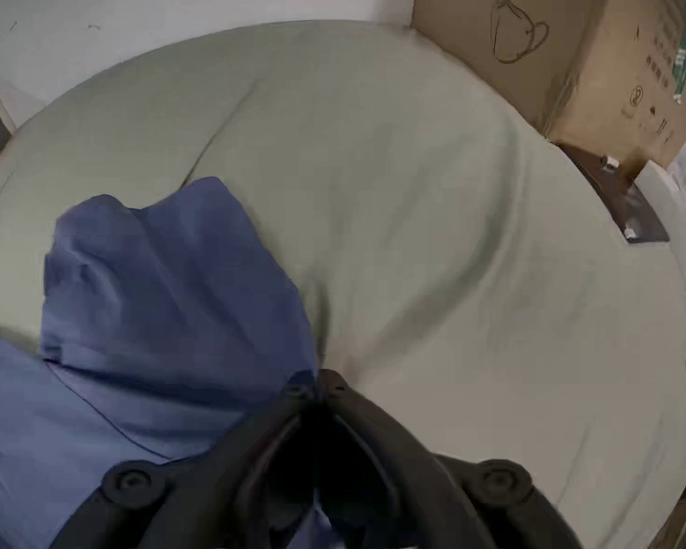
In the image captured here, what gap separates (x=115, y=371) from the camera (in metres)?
0.101

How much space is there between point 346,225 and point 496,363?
4.40 inches

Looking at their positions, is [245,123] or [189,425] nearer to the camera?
[189,425]

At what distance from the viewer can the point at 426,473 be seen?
1.99 inches

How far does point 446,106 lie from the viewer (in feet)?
0.780

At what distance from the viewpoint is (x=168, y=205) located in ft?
0.497

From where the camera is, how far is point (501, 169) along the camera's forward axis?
0.191 metres

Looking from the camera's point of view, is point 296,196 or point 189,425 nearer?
point 189,425

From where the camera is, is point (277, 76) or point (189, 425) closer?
point (189, 425)

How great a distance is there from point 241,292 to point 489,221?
0.162 metres

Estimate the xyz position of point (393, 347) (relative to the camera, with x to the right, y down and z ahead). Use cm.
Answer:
(2.4, 3.4, 11.9)

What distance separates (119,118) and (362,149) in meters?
0.324

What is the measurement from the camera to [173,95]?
233 millimetres

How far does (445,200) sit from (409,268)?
0.062 m

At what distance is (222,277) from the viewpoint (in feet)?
0.448

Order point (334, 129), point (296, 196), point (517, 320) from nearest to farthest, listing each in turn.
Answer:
point (517, 320)
point (296, 196)
point (334, 129)

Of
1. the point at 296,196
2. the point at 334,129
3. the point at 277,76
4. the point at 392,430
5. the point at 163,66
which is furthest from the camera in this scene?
the point at 163,66

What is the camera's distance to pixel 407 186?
0.168 metres

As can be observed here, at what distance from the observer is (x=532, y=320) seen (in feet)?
0.427

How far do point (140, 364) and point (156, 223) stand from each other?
95mm

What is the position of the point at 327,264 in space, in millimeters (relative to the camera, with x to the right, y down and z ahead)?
(-8, -5, 137)

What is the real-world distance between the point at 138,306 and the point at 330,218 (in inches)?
4.89

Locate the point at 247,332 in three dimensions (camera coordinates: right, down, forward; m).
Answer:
(-0.048, 0.030, 0.127)
